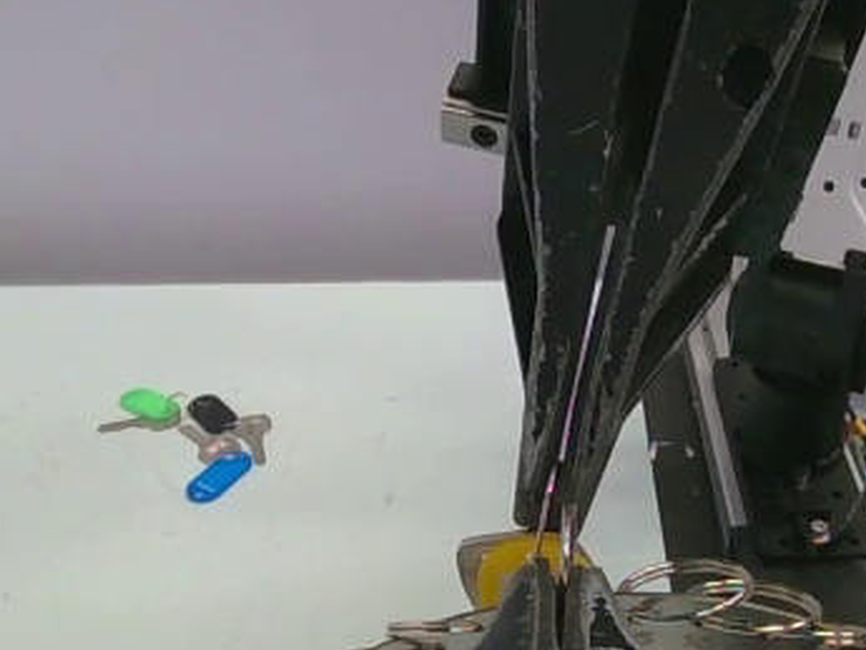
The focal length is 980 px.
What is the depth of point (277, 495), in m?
0.60
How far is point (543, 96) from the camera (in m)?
0.15
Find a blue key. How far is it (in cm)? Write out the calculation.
Pixel: (224, 475)
Endpoints: (191, 501), (244, 454)
Apparent size = sqrt((244 - 191)**2 + (501 - 454)**2) = 71 px
Actual size ~ 4.5 cm
Distance from the camera = focal length * actual size / apparent size = 980 * 4.5 / 71 = 62.1 cm
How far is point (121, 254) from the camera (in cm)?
86.2
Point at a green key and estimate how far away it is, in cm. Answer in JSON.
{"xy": [141, 402], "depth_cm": 67.4}
